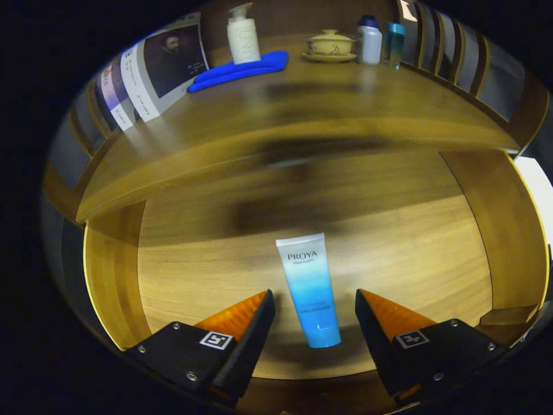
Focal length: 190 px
The spot at pixel (427, 264) is how far from the camera? In cm, please. Number only.
Answer: 14.1
which is deeper the spot at pixel (309, 180) or the spot at pixel (209, 132)
Answer: spot at pixel (309, 180)
How far does the spot at pixel (290, 180) lie from the point of view of this shot? In cm, please. Number only.
Answer: 21.9
Which is farther from the spot the photo was taken from, the spot at pixel (431, 291) or the spot at pixel (351, 110)?
Answer: spot at pixel (431, 291)
